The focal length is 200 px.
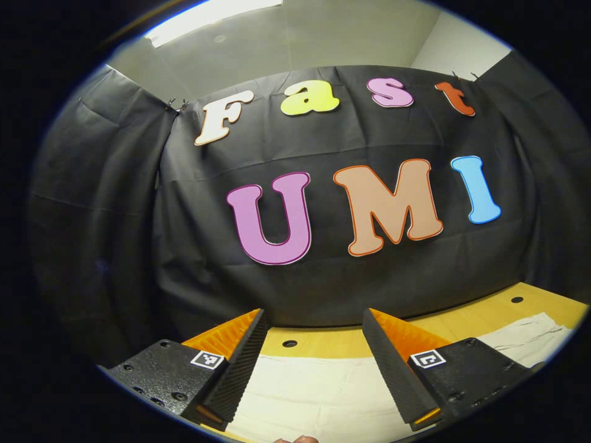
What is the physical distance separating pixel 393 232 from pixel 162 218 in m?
0.844

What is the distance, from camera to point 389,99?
54.5 centimetres

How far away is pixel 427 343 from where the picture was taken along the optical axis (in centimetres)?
7.4

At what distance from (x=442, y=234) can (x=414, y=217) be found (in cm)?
11.6

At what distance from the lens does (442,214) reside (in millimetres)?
481

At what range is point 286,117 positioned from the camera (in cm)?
61.0

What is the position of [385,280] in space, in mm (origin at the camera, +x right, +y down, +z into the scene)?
(265, 202, 518)

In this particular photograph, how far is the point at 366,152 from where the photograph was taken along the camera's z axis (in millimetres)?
546

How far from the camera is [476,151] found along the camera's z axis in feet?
1.518

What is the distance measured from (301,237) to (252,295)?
28.5 cm

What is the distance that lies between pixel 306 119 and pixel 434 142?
1.514 ft

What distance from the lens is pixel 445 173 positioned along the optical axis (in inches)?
19.28

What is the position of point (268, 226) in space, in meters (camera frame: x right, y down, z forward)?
(-0.083, 0.016, 0.588)

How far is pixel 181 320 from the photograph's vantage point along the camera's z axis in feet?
2.133

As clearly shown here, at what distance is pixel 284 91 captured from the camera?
63.7 centimetres

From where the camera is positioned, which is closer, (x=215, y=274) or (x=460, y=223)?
(x=460, y=223)

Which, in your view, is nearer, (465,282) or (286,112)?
(465,282)

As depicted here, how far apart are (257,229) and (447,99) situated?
995mm

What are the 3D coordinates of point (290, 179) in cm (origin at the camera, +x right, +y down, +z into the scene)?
(-1.7, -13.9, 57.1)

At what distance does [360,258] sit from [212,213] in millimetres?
506
